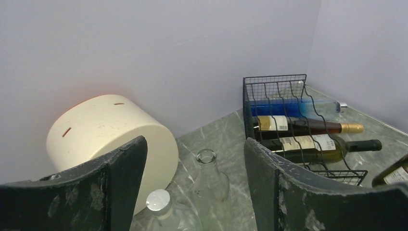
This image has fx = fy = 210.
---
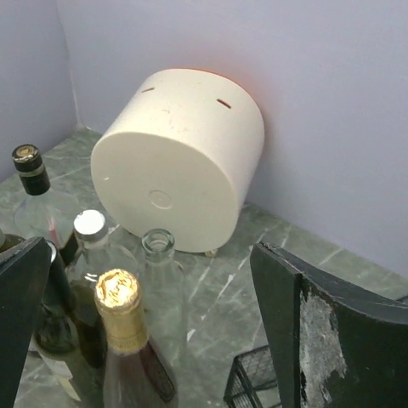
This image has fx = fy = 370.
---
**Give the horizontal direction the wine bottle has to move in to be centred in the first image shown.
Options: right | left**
left

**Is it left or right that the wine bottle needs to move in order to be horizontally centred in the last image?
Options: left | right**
right

